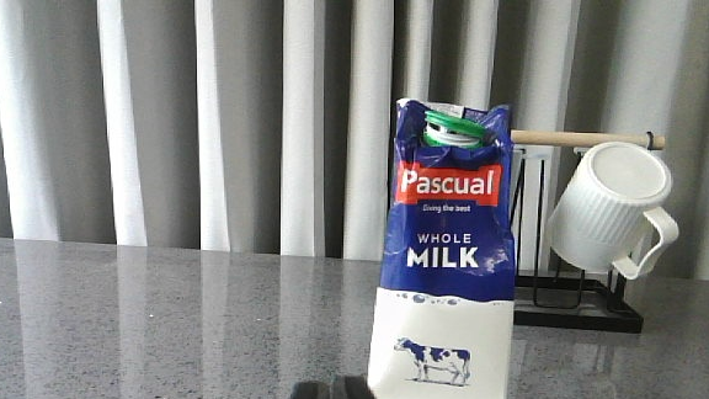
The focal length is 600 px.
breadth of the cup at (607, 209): 3.8 inches
